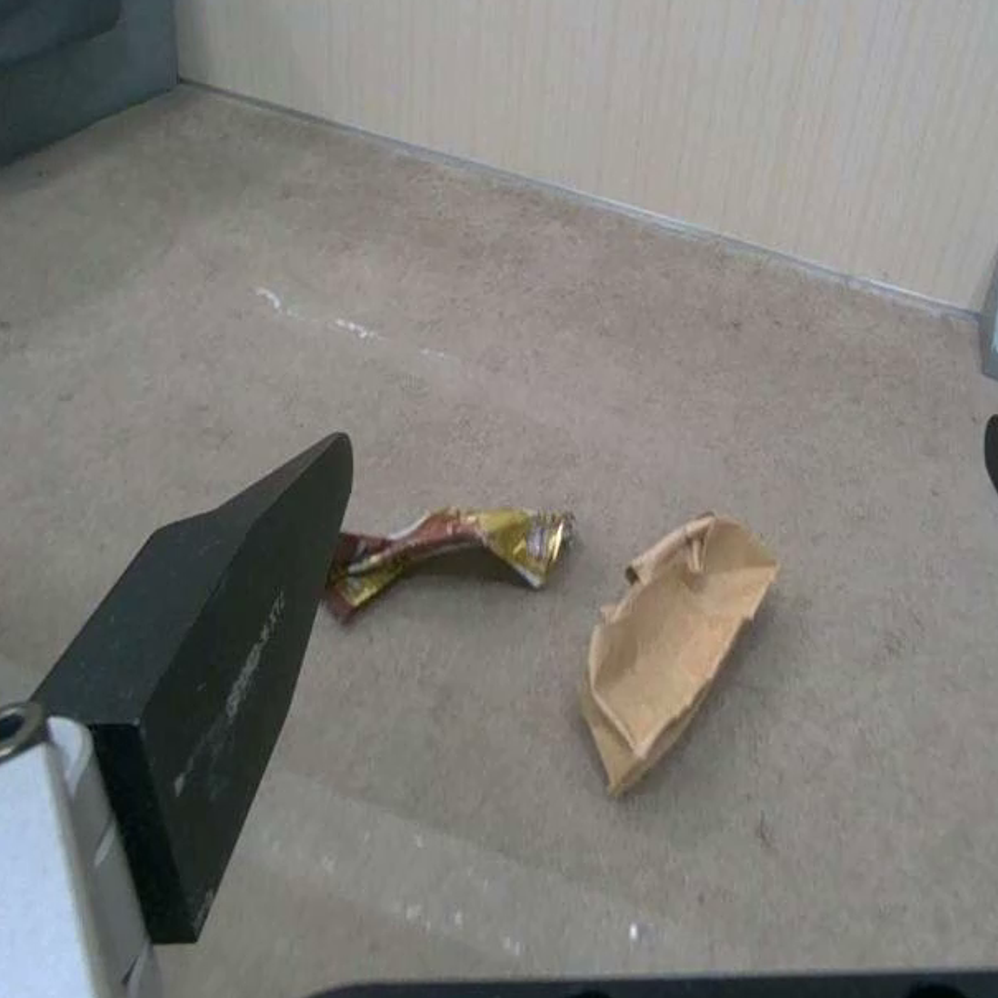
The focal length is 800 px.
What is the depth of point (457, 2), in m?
1.142
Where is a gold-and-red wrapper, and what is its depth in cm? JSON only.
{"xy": [522, 536], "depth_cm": 61.9}
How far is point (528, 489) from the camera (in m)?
0.724
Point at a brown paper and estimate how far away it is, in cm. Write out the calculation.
Location: (660, 644)
Edges: (597, 747), (733, 521)
Size in pixels = √((733 − 597)² + (747 − 521)²) = 264 px
True size ≈ 18.2 cm
Distance from the camera = focal length × true size / size in pixels = 800 × 18.2 / 264 = 55.2 cm
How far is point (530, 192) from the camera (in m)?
1.190
